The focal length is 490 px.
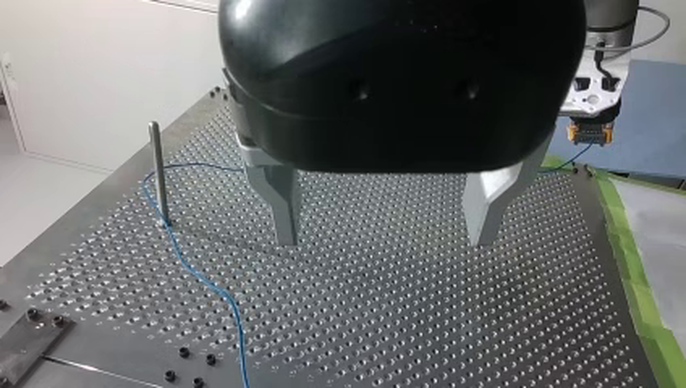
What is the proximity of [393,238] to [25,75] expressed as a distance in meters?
1.65

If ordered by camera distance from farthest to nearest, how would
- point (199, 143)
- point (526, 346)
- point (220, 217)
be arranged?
point (199, 143)
point (220, 217)
point (526, 346)

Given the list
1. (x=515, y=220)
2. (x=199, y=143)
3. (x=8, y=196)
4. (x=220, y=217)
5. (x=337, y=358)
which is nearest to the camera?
(x=337, y=358)

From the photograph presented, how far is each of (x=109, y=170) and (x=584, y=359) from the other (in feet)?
5.96

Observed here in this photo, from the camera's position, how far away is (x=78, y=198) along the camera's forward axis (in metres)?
1.77

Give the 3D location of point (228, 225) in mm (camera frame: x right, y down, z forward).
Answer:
(-172, 23, 708)

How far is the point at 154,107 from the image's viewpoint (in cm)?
170.7

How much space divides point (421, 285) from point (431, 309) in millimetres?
43

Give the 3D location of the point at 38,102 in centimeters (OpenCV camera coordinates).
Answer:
(-113.1, -38.9, 179.4)

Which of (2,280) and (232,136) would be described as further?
(232,136)

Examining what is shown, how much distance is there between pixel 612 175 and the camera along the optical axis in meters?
1.02

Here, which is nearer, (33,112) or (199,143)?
(199,143)

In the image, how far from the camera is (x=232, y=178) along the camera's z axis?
0.81 metres

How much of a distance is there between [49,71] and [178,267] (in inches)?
57.65

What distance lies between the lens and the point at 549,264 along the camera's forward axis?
2.427 ft

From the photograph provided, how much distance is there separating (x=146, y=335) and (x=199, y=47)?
3.989 ft

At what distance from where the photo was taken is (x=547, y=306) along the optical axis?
66.4 cm

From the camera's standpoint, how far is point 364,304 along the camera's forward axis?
24.35 inches

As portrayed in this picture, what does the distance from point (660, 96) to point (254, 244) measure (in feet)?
3.40

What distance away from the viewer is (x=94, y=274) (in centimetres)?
59.9

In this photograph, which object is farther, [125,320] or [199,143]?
[199,143]

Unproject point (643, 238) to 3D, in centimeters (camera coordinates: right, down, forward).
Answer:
(50.0, 4.9, 83.7)

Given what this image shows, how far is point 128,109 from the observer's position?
1731 mm
